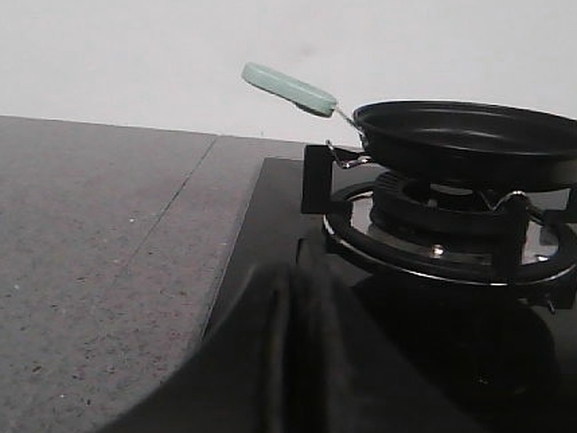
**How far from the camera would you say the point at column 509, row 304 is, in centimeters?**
38.2 cm

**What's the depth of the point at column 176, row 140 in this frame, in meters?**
0.701 m

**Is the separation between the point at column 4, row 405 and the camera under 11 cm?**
no

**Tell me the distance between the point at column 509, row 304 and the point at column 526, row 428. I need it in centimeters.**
11.4 cm

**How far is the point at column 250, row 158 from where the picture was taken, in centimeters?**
65.8 cm

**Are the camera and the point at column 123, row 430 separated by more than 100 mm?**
no

